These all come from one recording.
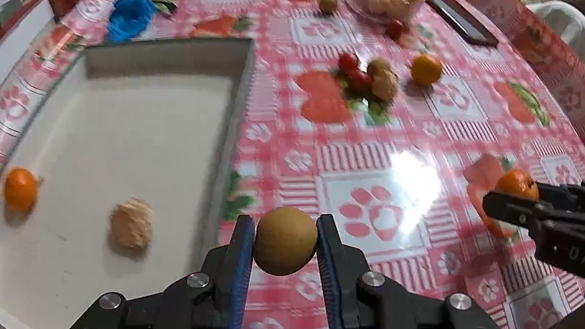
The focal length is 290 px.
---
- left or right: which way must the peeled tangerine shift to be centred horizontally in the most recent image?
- right
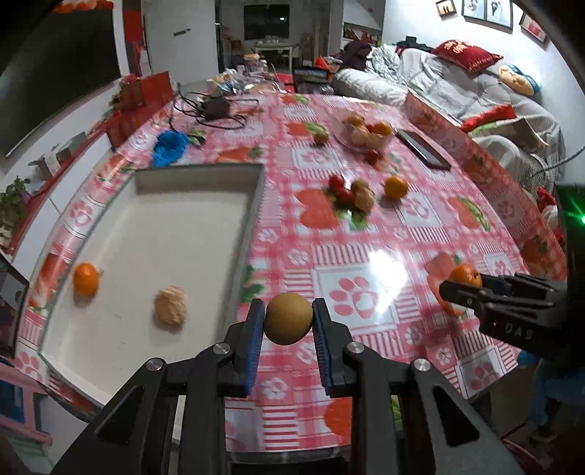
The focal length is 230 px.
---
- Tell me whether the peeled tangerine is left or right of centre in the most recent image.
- left
